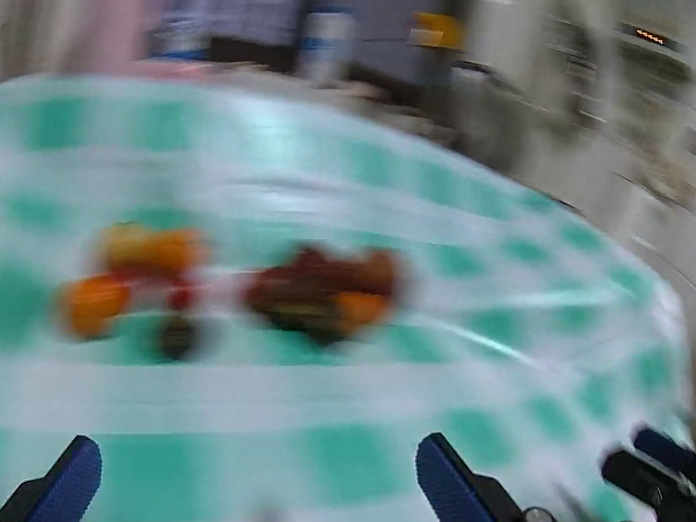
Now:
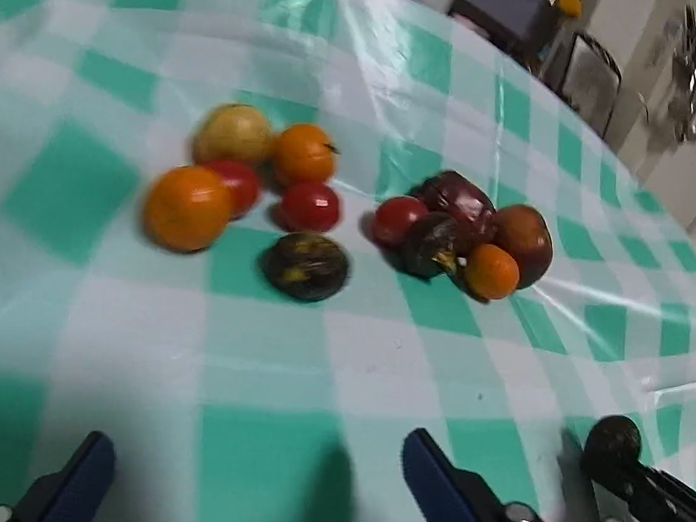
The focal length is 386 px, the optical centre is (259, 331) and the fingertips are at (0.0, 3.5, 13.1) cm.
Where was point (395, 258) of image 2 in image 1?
[269, 317]
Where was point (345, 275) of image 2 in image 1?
[220, 337]
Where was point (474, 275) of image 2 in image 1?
[337, 319]
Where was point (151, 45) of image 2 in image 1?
[62, 180]
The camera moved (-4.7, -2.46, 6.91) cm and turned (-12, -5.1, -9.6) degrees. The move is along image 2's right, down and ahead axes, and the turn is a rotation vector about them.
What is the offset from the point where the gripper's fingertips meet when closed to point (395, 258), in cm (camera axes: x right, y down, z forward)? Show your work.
Match in image 1: (269, 317)
Lens distortion: too large to triangulate
Depth ~ 23.7 cm
Right of the camera ~ 8.9 cm
Down from the camera ~ -4.8 cm
From the fingertips = (right, down, depth) - fingertips = (8.9, -4.8, 23.7) - (0.0, 3.5, 13.1) = (8.9, -8.3, 10.6) cm
Is that point where the fingertips would close? no
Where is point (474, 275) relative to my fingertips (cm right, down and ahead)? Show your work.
Match in image 1: (337, 319)
Lens distortion: too large to triangulate
Depth ~ 22.8 cm
Right of the camera ~ 14.4 cm
Down from the camera ~ -3.8 cm
From the fingertips = (right, down, depth) - fingertips = (14.4, -3.8, 22.8) - (0.0, 3.5, 13.1) = (14.4, -7.3, 9.7) cm
Is that point where the fingertips would close? no
